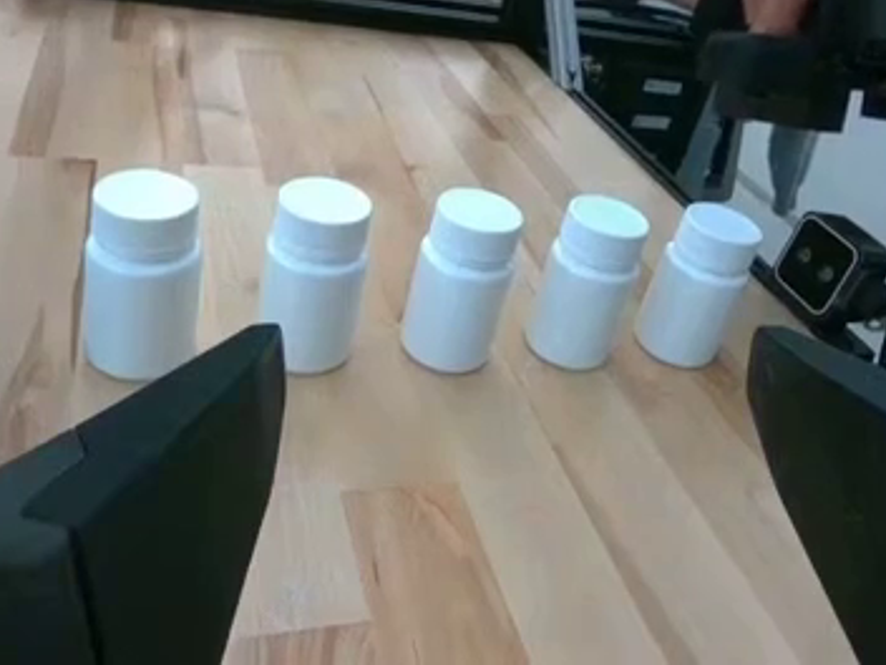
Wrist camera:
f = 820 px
Q: Quick one: is the round cap at (147,200) under 60 mm wide? Reply YES or NO.
A: YES.
Q: From where this photo was taken, how far away is the round cap at (147,200)?
A: 280 mm.
